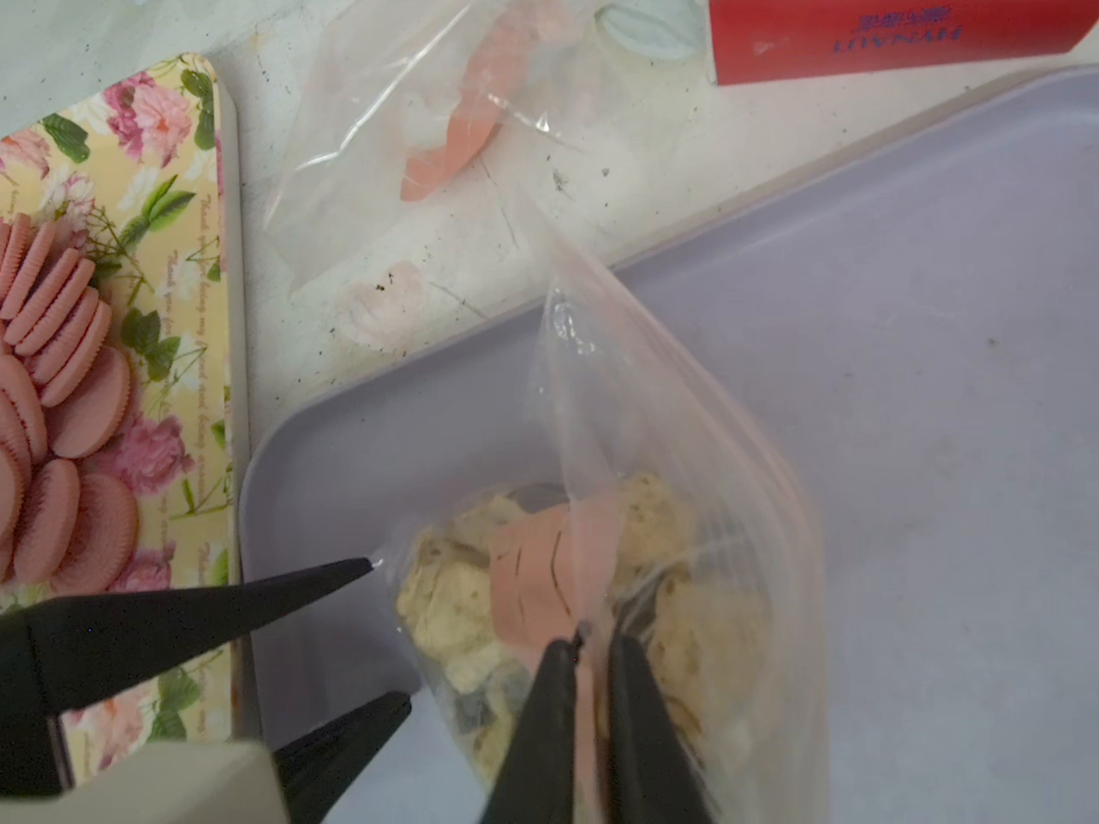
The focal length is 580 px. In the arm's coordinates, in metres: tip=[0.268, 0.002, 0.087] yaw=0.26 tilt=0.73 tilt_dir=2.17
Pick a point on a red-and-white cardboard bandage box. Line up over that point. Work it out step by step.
Red-and-white cardboard bandage box: at (924, 10)
Spot straight below the gripper: (621, 631)
Error right in the image ≈ 0.077 m
Error up in the image ≈ 0.146 m
Image right, in the arm's axes = (cos(yaw), sin(yaw)) = (cos(0.26), sin(0.26)) = (0.966, 0.257)
Image up, in the arm's axes = (-sin(yaw), cos(yaw)) = (-0.257, 0.966)
Move = error right × image right + error up × image up = 0.077 × (0.966, 0.257) + 0.146 × (-0.257, 0.966) = (0.037, 0.161) m
New position = tip + move = (0.268, 0.002) + (0.037, 0.161) = (0.305, 0.163) m
Distance to move = √(0.037² + 0.161²) = 0.165 m
Lined up to begin with (within 0.02 m)? 0.165 ≥ 0.02, so no
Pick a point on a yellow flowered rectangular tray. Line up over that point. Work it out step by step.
Yellow flowered rectangular tray: at (138, 151)
Spot straight below the gripper: (621, 631)
Error right in the image ≈ -0.248 m
Error up in the image ≈ 0.163 m
Image right, in the arm's axes = (cos(yaw), sin(yaw)) = (cos(0.26), sin(0.26)) = (0.966, 0.257)
Image up, in the arm's axes = (-sin(yaw), cos(yaw)) = (-0.257, 0.966)
Move = error right × image right + error up × image up = -0.248 × (0.966, 0.257) + 0.163 × (-0.257, 0.966) = (-0.281, 0.094) m
New position = tip + move = (0.268, 0.002) + (-0.281, 0.094) = (-0.013, 0.096) m
Distance to move = √((-0.281)² + 0.094²) = 0.296 m
Lined up to begin with (within 0.02 m)? 0.296 ≥ 0.02, so no
